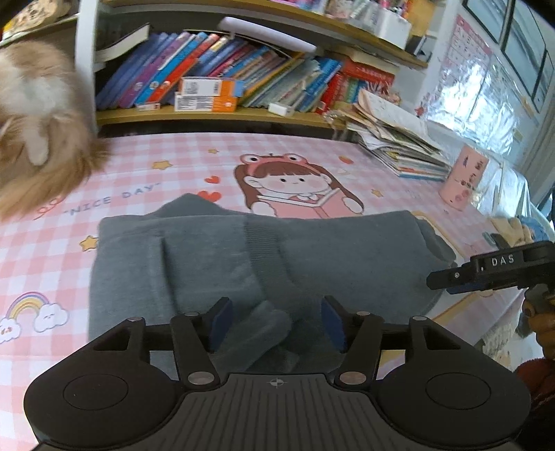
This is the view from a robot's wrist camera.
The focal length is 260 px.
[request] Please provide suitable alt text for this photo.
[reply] A grey garment lies on a pink checked surface in front of a shelf of books, with black gripper parts in the foreground.
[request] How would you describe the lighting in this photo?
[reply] Bright and fairly even.
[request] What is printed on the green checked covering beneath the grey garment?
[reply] The checked covering is pink rather than green, and it is printed with designs such as rainbows, clouds, stars and a cartoon girl.
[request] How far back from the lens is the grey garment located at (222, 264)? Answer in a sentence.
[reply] The camera's distance to the grey garment located at (222, 264) comes out to 200 millimetres.
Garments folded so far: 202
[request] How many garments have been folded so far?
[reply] A total of 202 garments have been folded so far.
